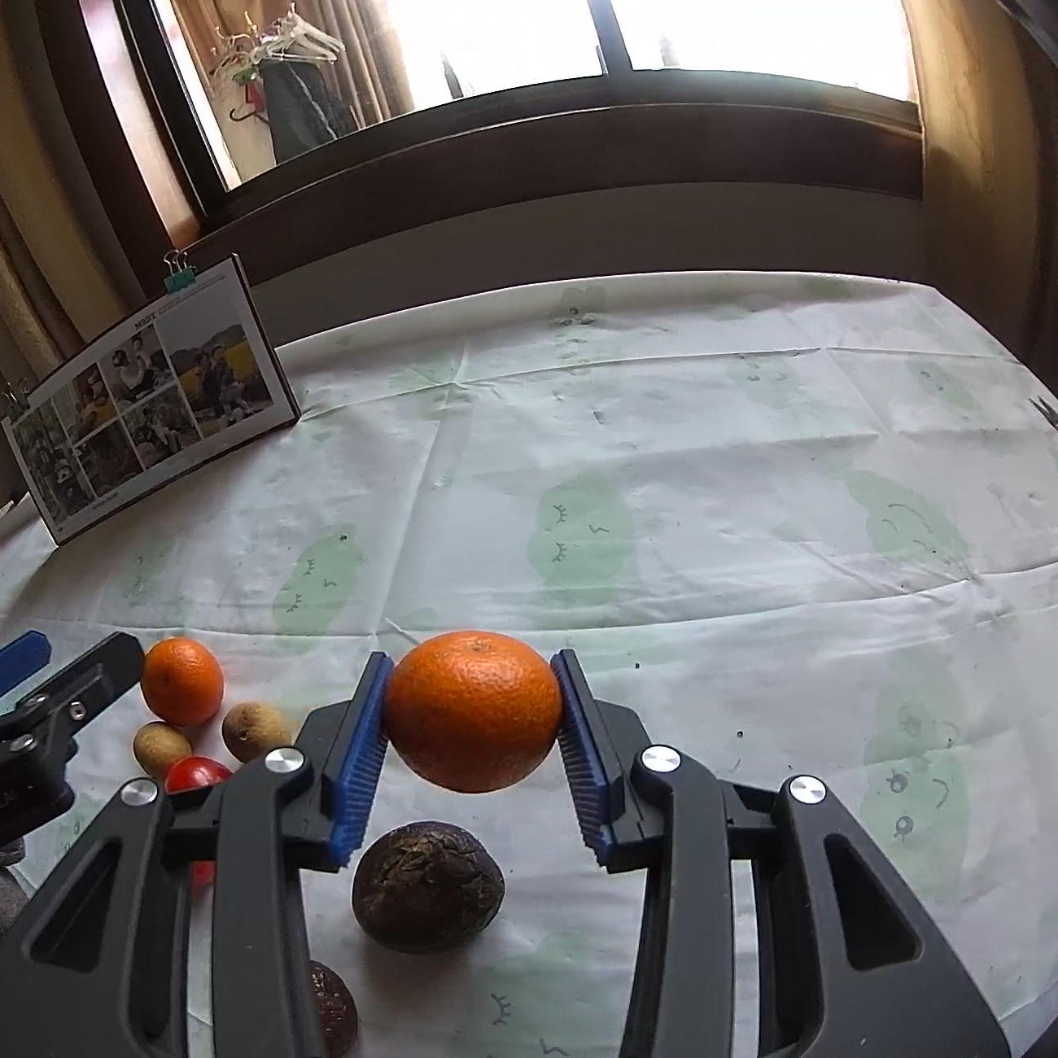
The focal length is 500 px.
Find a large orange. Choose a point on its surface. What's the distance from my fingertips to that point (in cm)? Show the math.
Where the fingertips would meet: pixel (476, 673), depth ≈ 12.9 cm
Large orange: pixel (474, 706), depth ≈ 9.4 cm
Forward = object depth - fingertip depth = 9.4 - 12.9 = -3.5 cm
Right of the fingertips ≈ -0.1 cm
Down from the fingertips ≈ -0.3 cm
Straight-line distance = √(forward² + right² + down²) = √((-3.5)² + (-0.1)² + (-0.3)²) = 3.5 cm
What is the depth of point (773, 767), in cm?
11.9
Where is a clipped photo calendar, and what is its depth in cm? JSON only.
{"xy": [185, 380], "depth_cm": 33.2}
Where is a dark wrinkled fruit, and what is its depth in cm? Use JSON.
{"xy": [429, 887], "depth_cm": 10.5}
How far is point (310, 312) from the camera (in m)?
0.682
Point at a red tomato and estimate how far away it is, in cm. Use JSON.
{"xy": [194, 773], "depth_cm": 14.5}
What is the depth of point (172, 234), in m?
0.606
